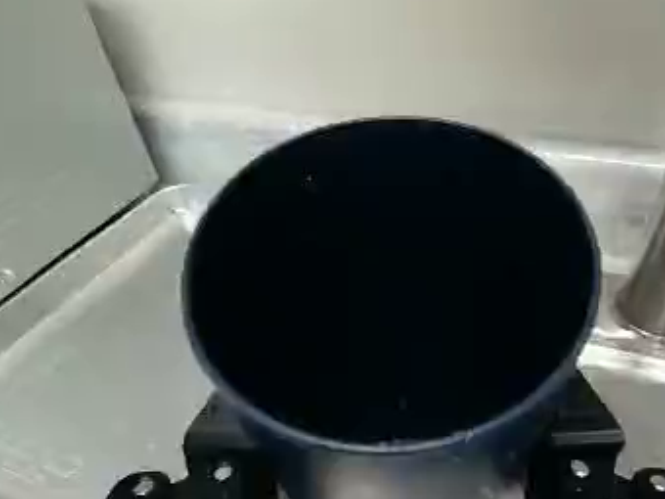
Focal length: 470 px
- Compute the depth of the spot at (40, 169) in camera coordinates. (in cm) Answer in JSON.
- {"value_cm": 41.1}
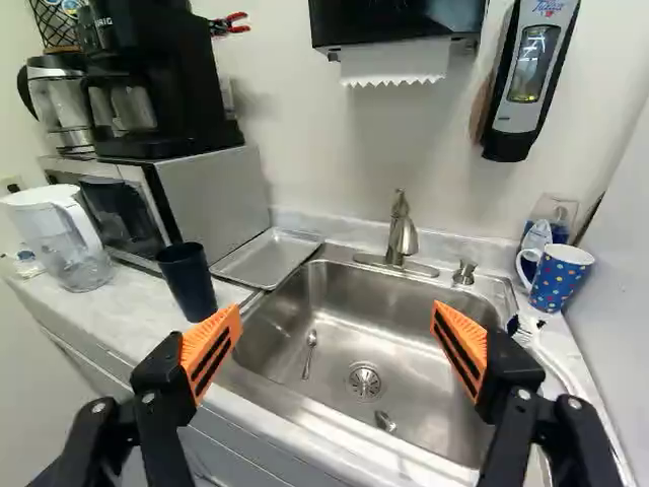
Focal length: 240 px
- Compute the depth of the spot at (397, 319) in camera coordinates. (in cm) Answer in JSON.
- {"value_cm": 72.1}
